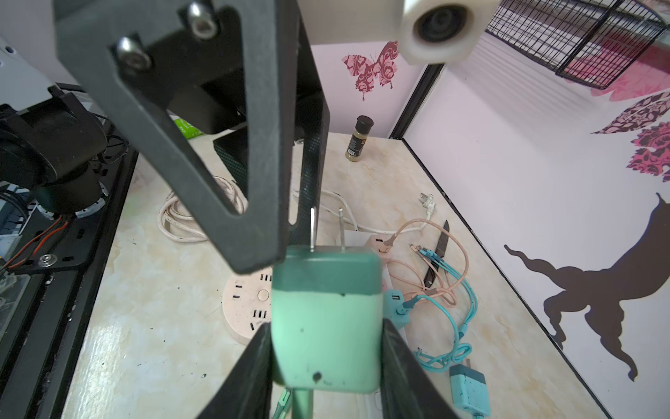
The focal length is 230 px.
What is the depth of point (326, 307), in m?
0.085
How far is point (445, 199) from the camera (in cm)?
66.9
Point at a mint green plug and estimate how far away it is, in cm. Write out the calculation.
Location: (326, 282)
Opposite edges: (272, 317), (381, 320)
Span in the image = √((381 − 272)² + (320 − 317)²) = 109 px
Physical span ≈ 3.9 cm
Distance = focal length × physical span ÷ span in the image = 230 × 3.9 ÷ 109 = 8.2 cm
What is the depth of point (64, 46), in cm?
6.4
